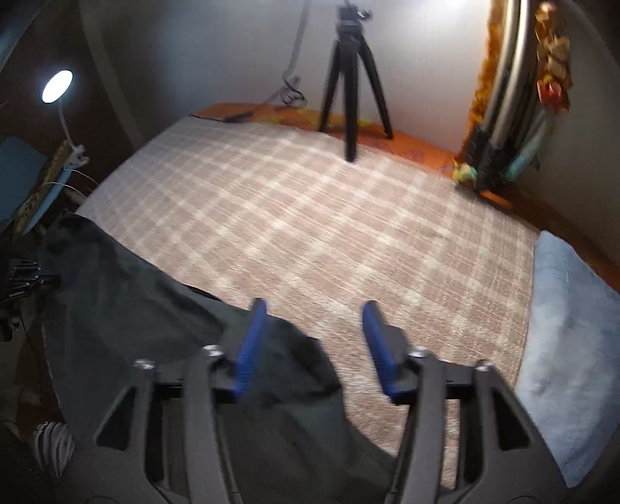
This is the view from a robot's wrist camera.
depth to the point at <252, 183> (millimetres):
256
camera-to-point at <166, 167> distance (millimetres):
316
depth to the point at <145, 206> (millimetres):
264
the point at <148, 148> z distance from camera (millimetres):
408
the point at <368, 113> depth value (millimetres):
332
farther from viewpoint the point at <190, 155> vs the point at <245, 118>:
point at <245, 118>
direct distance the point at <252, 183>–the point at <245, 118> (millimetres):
226
